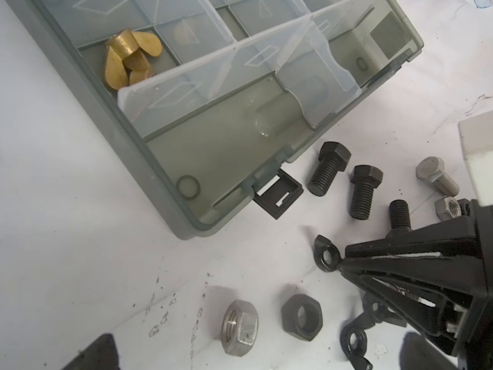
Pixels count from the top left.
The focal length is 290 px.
**Rotating the image by a half turn, which half holds the silver screw near (436, 177), right or left?
[A] left
[B] right**
[A]

**Judged from the camera's view, is the sentence 'the silver screw near (436, 177) is not on the gripper's left' false or true?
[A] false
[B] true**
[B]

